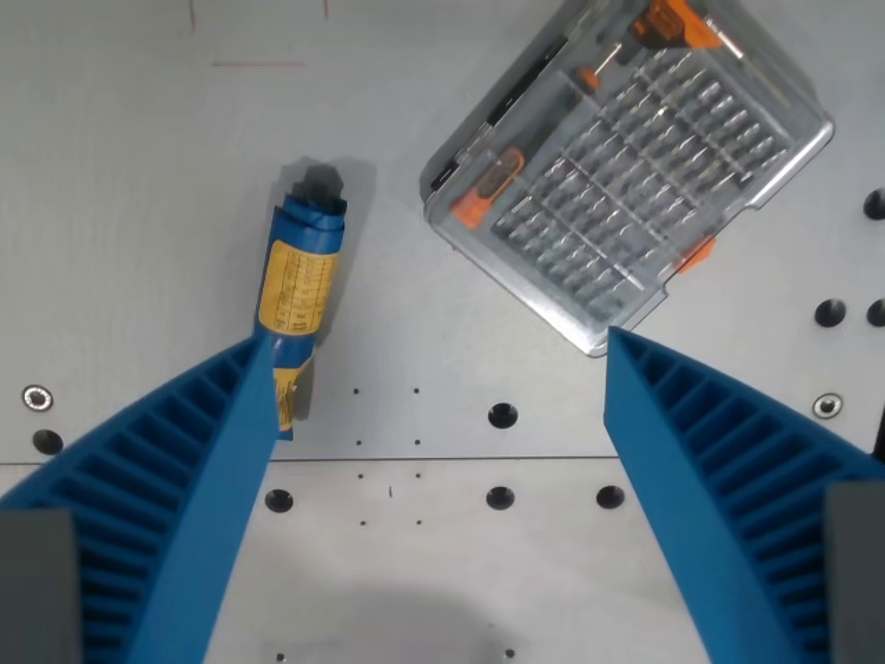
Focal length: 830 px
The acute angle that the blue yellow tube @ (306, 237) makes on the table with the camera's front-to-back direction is 17 degrees.
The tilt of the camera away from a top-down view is 26 degrees.
